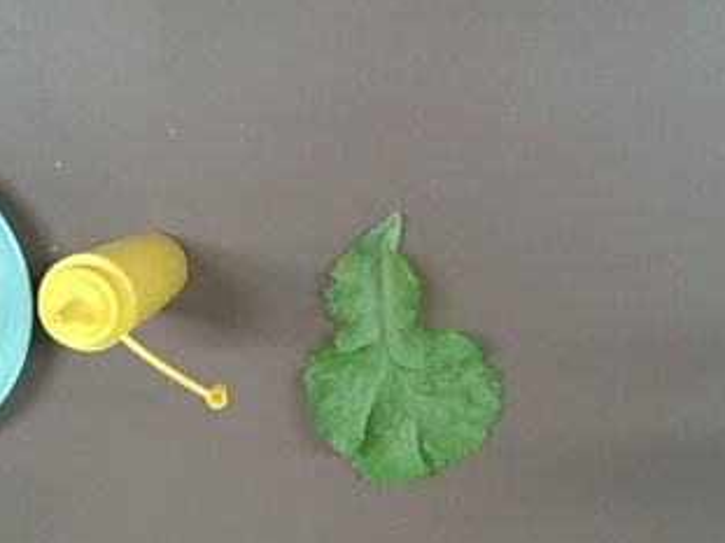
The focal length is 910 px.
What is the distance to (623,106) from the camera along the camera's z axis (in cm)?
54.8

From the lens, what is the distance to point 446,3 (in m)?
0.540

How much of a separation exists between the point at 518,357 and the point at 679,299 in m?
0.105

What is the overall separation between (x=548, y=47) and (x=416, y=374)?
0.212 m

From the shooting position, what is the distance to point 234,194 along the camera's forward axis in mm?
556

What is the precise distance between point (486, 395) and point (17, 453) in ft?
1.006

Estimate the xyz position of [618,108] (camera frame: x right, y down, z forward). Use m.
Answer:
(0.154, -0.098, 0.548)

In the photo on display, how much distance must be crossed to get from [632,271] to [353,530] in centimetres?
24.4

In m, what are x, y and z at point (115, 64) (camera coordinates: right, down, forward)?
(-0.150, -0.126, 0.545)

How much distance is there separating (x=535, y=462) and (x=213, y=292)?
0.763 feet

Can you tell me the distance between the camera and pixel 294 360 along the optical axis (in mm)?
572

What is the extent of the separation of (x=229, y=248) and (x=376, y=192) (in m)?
0.097

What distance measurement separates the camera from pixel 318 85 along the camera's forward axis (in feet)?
1.794

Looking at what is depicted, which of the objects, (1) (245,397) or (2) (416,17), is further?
(1) (245,397)

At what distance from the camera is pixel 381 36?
543 mm

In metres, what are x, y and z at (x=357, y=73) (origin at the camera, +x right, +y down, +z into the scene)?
(-0.003, -0.119, 0.546)

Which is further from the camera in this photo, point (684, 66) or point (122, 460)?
point (122, 460)

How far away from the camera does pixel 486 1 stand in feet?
1.770

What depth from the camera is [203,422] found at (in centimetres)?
57.8

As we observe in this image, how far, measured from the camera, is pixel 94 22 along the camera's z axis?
54.2cm

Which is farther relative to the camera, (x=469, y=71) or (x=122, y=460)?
(x=122, y=460)
